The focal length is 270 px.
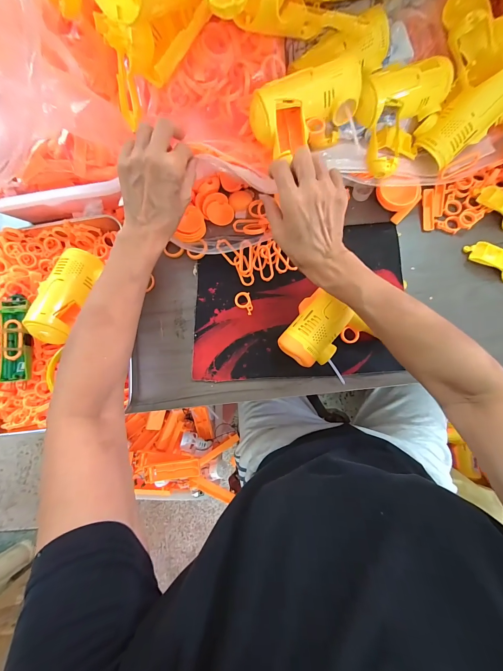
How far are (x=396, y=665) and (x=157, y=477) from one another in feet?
1.572

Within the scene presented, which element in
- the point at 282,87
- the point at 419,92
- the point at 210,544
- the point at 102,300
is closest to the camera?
the point at 210,544

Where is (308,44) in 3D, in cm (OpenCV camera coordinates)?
(7.8, -39.6, 37.7)

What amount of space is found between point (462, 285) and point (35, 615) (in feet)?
1.807

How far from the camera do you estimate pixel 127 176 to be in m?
0.300

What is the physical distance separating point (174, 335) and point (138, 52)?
0.335 meters

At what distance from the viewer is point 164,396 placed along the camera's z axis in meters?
0.405

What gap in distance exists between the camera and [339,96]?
325 millimetres

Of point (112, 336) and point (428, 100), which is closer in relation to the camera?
point (112, 336)

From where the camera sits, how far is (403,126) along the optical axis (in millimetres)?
395

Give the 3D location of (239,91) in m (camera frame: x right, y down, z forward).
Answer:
(-0.015, -0.314, 0.356)

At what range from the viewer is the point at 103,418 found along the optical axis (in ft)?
0.828

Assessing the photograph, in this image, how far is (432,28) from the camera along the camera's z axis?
36.5 cm

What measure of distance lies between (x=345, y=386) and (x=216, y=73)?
448 mm

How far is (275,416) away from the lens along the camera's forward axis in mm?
516

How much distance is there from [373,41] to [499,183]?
0.271 metres

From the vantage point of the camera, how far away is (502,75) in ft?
1.099

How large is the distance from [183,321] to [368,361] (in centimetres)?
28.3

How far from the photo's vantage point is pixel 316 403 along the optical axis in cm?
89.6

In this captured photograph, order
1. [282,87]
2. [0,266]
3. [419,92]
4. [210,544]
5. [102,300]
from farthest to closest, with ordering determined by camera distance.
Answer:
[0,266] → [419,92] → [282,87] → [102,300] → [210,544]

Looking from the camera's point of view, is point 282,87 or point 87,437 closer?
point 87,437

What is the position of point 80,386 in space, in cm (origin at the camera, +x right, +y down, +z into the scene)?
(-15.8, 4.9, 24.5)

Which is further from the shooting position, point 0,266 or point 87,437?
point 0,266
